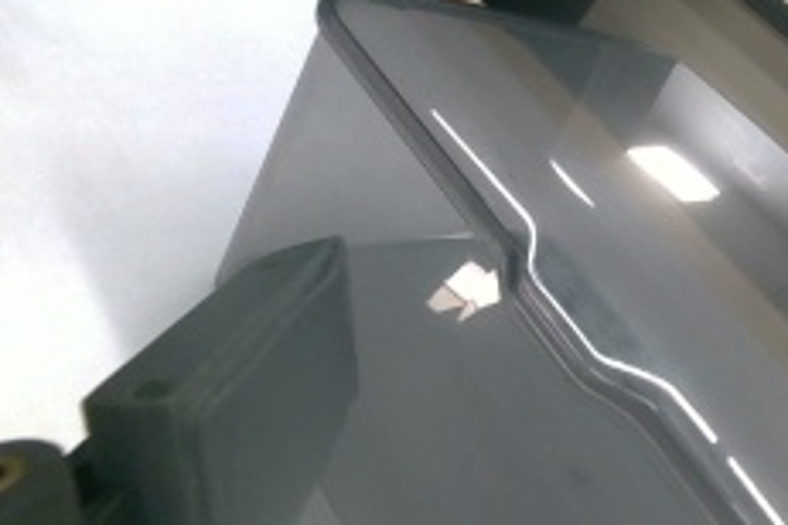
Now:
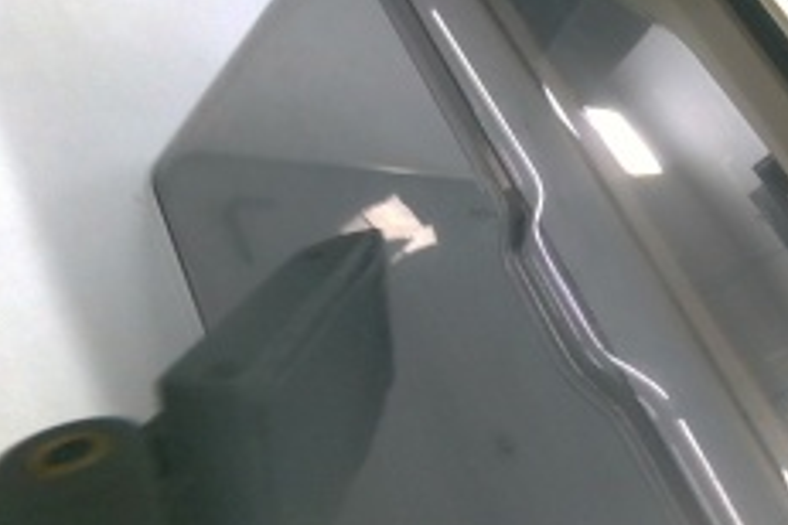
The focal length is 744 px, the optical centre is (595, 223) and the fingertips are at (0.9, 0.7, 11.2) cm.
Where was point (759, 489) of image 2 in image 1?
out of view
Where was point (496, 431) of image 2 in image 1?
[566, 464]
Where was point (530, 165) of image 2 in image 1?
[524, 213]
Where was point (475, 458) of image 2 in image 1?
[552, 491]
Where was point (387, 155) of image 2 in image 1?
[433, 225]
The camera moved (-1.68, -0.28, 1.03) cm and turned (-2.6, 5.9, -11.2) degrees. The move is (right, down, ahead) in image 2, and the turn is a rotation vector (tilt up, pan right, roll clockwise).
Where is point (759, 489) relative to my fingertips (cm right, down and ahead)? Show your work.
Same point in image 1: out of view, so can't triangulate
Estimated depth ≈ 12.4 cm
Right of the camera = (x − centre x) × depth / focal length = (759 − 595) × 12.4 / 744 = 2.7 cm
Down from the camera = (y − centre y) × depth / focal length = (489 − 223) × 12.4 / 744 = 4.4 cm
From the fingertips = (right, down, depth) − fingertips = (2.7, 4.4, 12.4) − (0.9, 0.7, 11.2) = (1.8, 3.7, 1.2) cm
Between the fingers? no
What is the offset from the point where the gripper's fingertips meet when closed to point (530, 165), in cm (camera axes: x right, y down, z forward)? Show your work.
Same point in image 1: (524, 213)
Lens distortion: small
Corrected for the turn = (524, 213) rotated by (2.6, -5.9, 11.2) degrees = (453, 158)
Shift in x = 453 − 530 = -77 px
Pixels from centre = 453 − 595 = -142 px
Depth = (focal length × move right − pixels from centre × move ahead) / shift = (744 × (-1.68) − (-142) × 1.03) / (-77) = (-1249.92 − (-146.26)) / (-77) = -1103.66 / (-77) = 14.3 cm
Right of the camera = (x − centre x) × depth / focal length = (530 − 595) × 14.3 / 744 = -1.2 cm
Down from the camera = (y − centre y) × depth / focal length = (165 − 223) × 14.3 / 744 = -1.1 cm
From the fingertips = (right, down, depth) − fingertips = (-1.2, -1.1, 14.3) − (0.9, 0.7, 11.2) = (-2.1, -1.8, 3.1) cm
Between the fingers? no
